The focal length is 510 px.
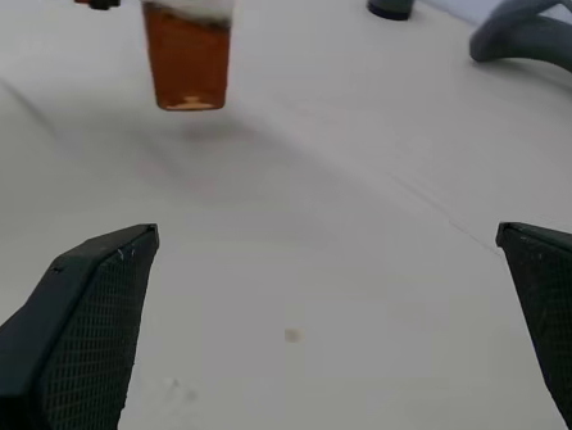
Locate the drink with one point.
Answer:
[187,55]

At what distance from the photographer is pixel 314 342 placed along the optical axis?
278 millimetres

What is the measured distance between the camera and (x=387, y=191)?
1.287ft

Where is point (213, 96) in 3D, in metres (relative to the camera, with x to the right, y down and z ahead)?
(-0.055, -0.090, 0.381)

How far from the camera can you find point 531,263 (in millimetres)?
92

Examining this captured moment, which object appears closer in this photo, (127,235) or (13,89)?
(127,235)

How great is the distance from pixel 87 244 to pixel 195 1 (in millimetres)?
274

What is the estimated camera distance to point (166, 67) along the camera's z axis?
1.159 ft

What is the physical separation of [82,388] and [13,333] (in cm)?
1.2

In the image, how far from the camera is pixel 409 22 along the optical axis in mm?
684

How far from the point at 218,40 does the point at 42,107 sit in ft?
0.561

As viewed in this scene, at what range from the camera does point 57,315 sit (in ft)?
0.214

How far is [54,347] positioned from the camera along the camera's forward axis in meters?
0.061

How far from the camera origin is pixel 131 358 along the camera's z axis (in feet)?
0.289

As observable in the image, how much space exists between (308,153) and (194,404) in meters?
0.233

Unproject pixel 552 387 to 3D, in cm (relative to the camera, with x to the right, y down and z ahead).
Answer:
(4.5, 2.9, 8.6)
